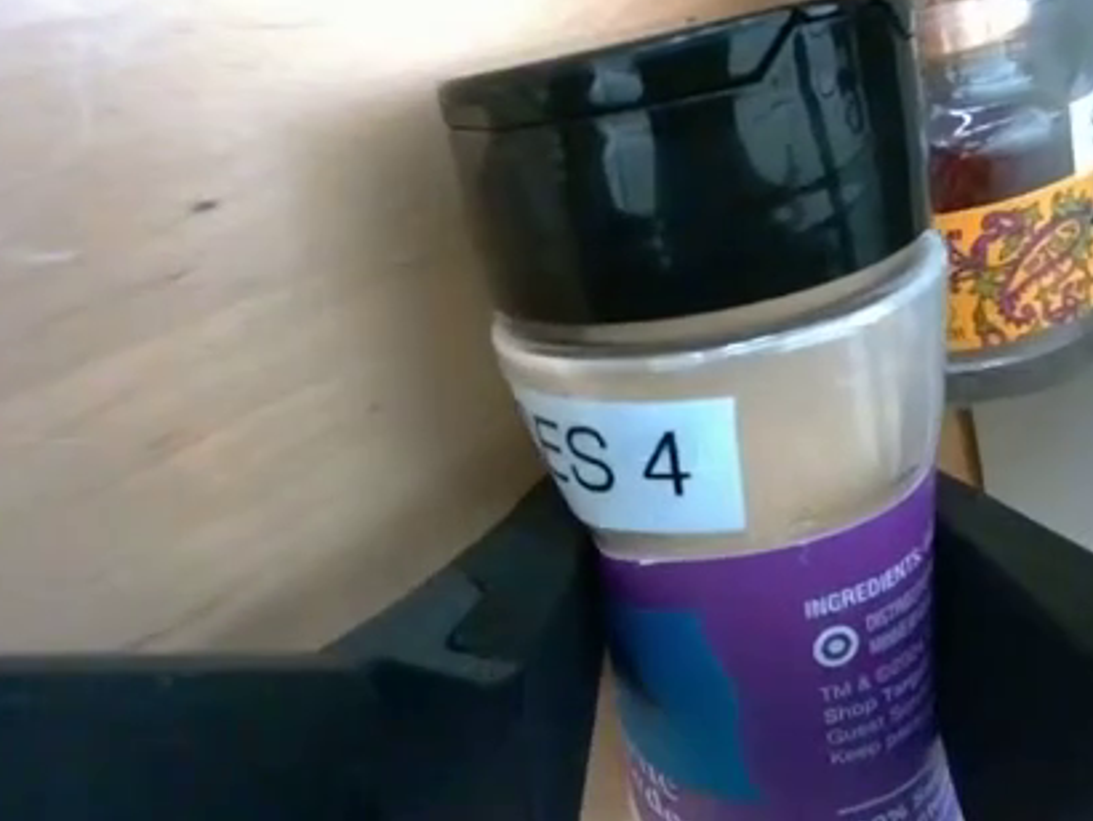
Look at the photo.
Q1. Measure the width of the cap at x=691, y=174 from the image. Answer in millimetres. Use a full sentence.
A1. For the cap at x=691, y=174, the width is 20 mm.

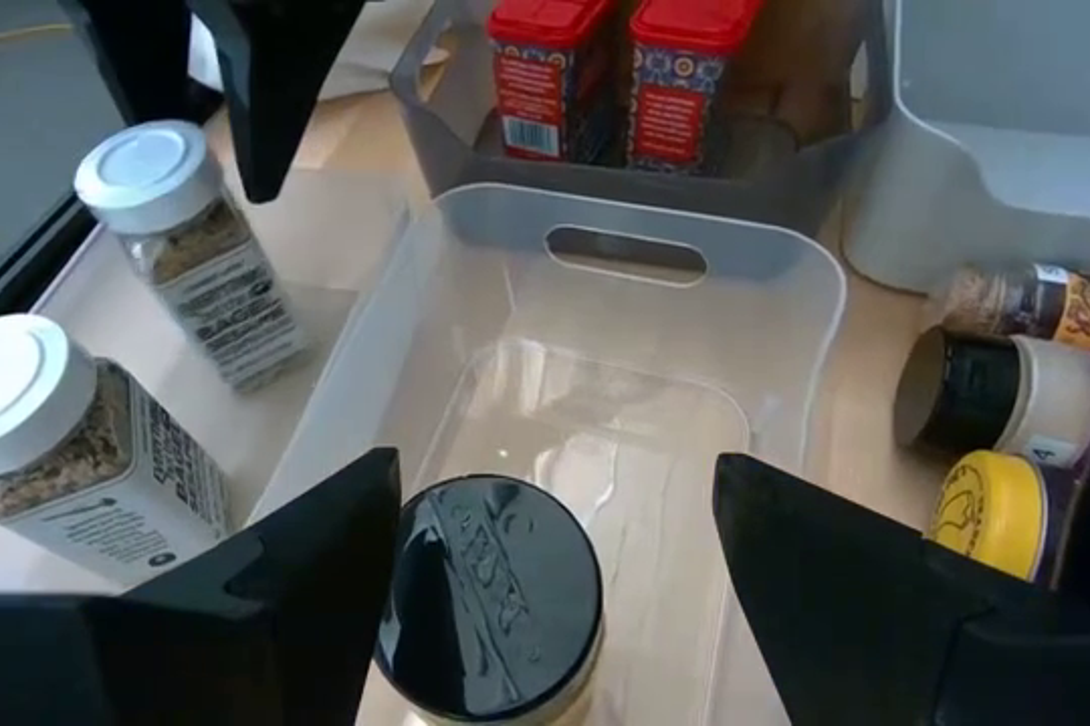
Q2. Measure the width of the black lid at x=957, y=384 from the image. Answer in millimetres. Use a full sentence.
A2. For the black lid at x=957, y=384, the width is 39 mm.

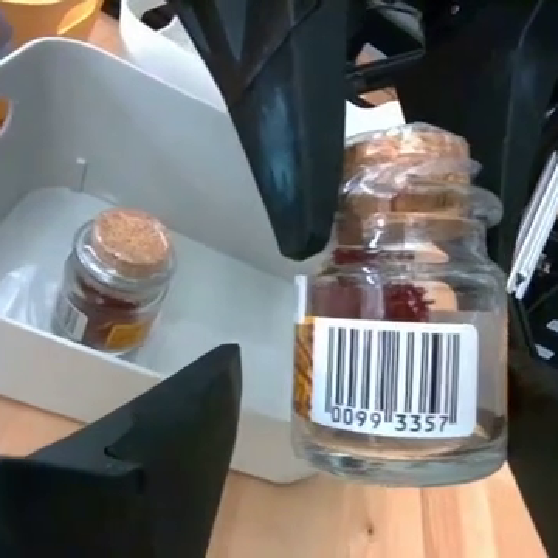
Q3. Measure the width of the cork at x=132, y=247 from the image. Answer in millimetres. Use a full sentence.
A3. For the cork at x=132, y=247, the width is 27 mm.

